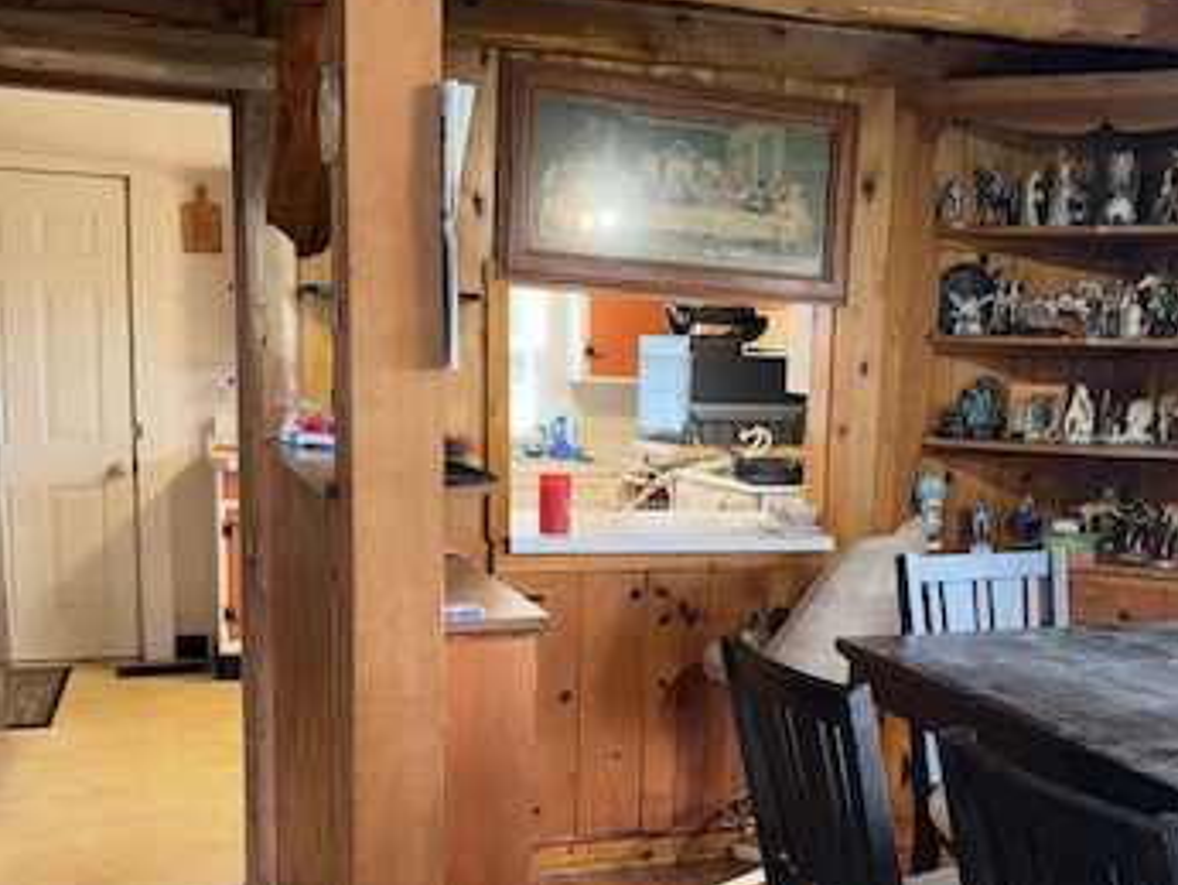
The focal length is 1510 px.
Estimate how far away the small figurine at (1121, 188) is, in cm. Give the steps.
Opposite edges: (1120, 149), (1118, 226)
True size ~ 20.3 cm
Size in the image = sqrt((1120 - 1118)**2 + (226 - 149)**2) = 77 px
Distance = focal length * true size / size in the image = 1510 * 20.3 / 77 = 398.1 cm
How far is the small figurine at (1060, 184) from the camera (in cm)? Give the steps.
Opposite edges: (1061, 150), (1059, 227)
True size ~ 20.6 cm
Size in the image = sqrt((1061 - 1059)**2 + (227 - 150)**2) = 77 px
Distance = focal length * true size / size in the image = 1510 * 20.6 / 77 = 404.0 cm
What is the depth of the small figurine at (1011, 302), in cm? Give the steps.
Opposite edges: (1009, 270), (1006, 335)
True size ~ 17.8 cm
Size in the image = sqrt((1009 - 1006)**2 + (335 - 270)**2) = 65 px
Distance = focal length * true size / size in the image = 1510 * 17.8 / 65 = 413.5 cm
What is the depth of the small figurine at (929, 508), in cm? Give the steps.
Opposite edges: (934, 469), (924, 547)
True size ~ 21.4 cm
Size in the image = sqrt((934 - 924)**2 + (547 - 469)**2) = 79 px
Distance = focal length * true size / size in the image = 1510 * 21.4 / 79 = 409.0 cm
